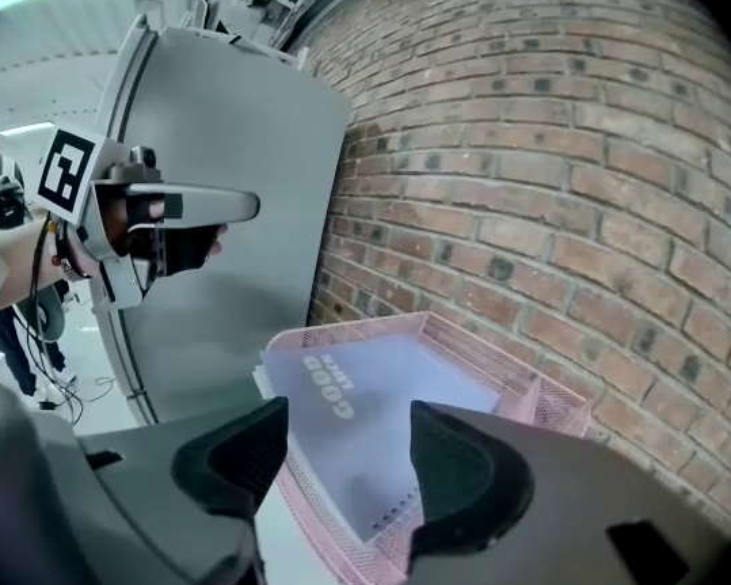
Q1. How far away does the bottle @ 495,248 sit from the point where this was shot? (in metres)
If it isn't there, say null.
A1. null

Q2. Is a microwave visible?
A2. No.

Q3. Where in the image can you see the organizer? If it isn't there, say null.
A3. 524,376

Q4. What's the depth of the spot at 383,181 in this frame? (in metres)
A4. Its depth is about 0.483 metres.

